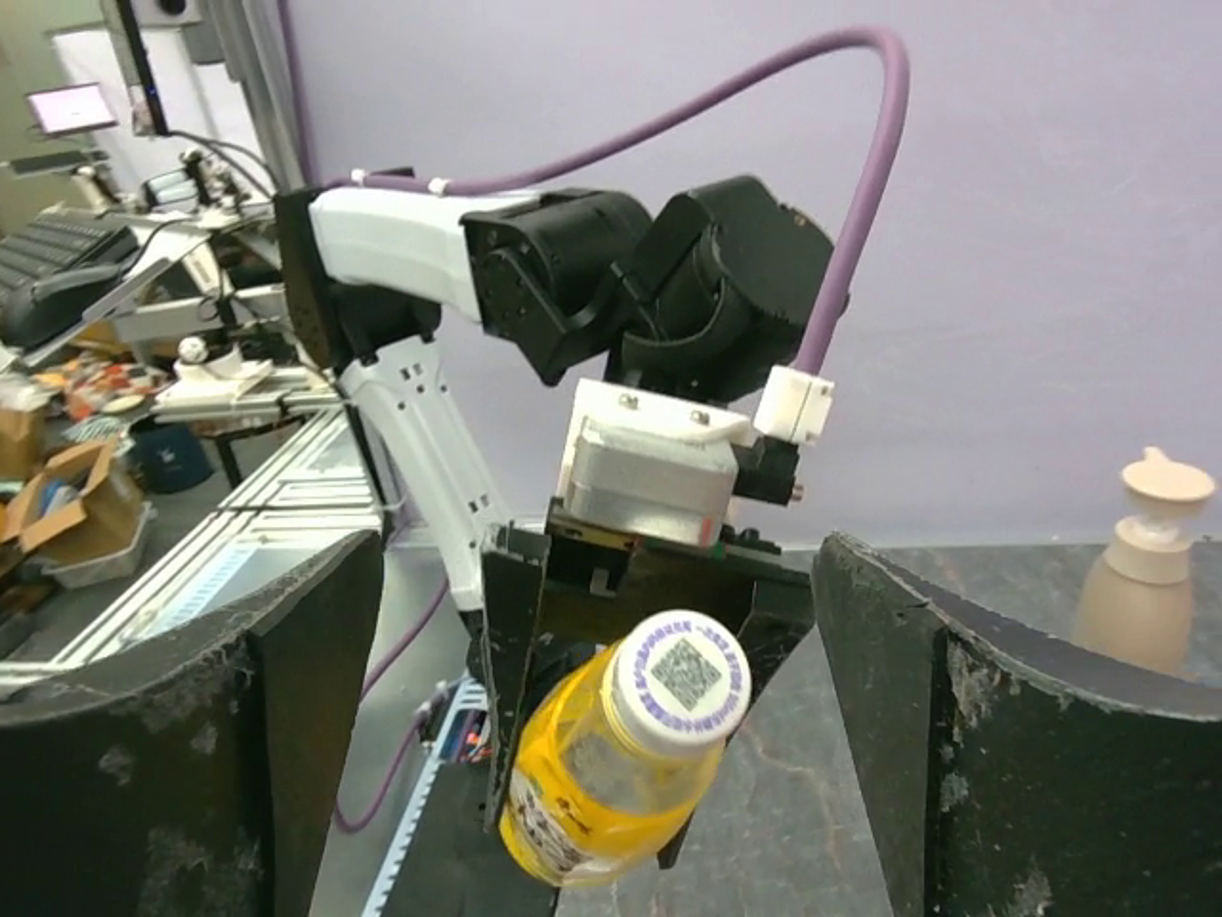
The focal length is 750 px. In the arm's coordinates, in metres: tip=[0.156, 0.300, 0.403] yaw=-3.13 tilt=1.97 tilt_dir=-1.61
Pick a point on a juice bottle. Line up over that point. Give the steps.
Juice bottle: pixel (621, 749)
Going straight down, the gripper lands at: (615, 684)
Error right in the picture ≈ -0.001 m
Error up in the picture ≈ -0.006 m
Picture right, in the arm's axes = (cos(yaw), sin(yaw)) = (cos(-3.13), sin(-3.13)) = (-1.000, -0.012)
Picture up, in the arm's axes = (-sin(yaw), cos(yaw)) = (0.012, -1.000)
Move = error right × picture right + error up × picture up = -0.001 × (-1.000, -0.012) + (-0.006) × (0.012, -1.000) = (0.001, 0.006) m
Target = tip + move = (0.156, 0.300) + (0.001, 0.006) = (0.157, 0.306) m
Distance to move = √(0.001² + 0.006²) = 0.006 m
Already lined up (within 0.02 m)? 0.006 < 0.02, so yes
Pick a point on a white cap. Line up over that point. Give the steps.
White cap: pixel (680, 673)
Going straight down, the gripper lands at: (615, 684)
Error right in the picture ≈ 0.014 m
Error up in the picture ≈ -0.004 m
Picture right, in the arm's axes = (cos(yaw), sin(yaw)) = (cos(-3.13), sin(-3.13)) = (-1.000, -0.012)
Picture up, in the arm's axes = (-sin(yaw), cos(yaw)) = (0.012, -1.000)
Move = error right × picture right + error up × picture up = 0.014 × (-1.000, -0.012) + (-0.004) × (0.012, -1.000) = (-0.014, 0.004) m
Target = tip + move = (0.156, 0.300) + (-0.014, 0.004) = (0.142, 0.304) m
Distance to move = √((-0.014)² + 0.004²) = 0.015 m
Already lined up (within 0.02 m)? 0.015 < 0.02, so yes
